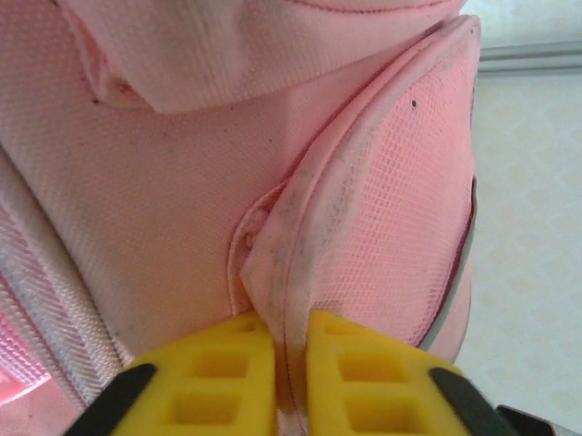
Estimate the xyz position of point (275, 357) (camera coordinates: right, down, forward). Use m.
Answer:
(-0.003, 0.029, 0.075)

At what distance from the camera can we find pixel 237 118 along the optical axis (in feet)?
0.242

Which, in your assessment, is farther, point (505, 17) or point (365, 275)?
point (505, 17)

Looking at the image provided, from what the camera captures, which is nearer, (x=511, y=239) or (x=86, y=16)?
(x=86, y=16)

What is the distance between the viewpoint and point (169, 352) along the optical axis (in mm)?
68

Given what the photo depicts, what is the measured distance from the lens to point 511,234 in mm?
534

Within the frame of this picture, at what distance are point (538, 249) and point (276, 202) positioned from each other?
56.1 centimetres

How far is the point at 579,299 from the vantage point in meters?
0.477

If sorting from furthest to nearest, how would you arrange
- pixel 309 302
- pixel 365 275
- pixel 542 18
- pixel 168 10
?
pixel 542 18 → pixel 365 275 → pixel 309 302 → pixel 168 10

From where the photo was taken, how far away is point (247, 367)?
65mm

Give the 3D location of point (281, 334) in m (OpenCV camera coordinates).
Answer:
(-0.002, 0.024, 0.075)

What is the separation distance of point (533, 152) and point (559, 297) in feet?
0.700

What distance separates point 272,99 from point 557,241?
1.877 feet

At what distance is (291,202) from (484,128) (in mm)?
613

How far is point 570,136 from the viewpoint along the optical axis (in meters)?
0.521

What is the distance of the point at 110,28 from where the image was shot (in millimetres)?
54

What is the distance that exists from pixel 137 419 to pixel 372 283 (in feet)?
0.242

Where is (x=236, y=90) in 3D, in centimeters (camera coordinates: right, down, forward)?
(-1.0, -2.4, 6.7)

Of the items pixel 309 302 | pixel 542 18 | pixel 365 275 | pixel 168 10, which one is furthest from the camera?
pixel 542 18

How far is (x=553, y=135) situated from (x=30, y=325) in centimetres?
65.4

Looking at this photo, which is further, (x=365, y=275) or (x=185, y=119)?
(x=365, y=275)

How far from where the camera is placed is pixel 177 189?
7.4cm

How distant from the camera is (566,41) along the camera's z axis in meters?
0.516
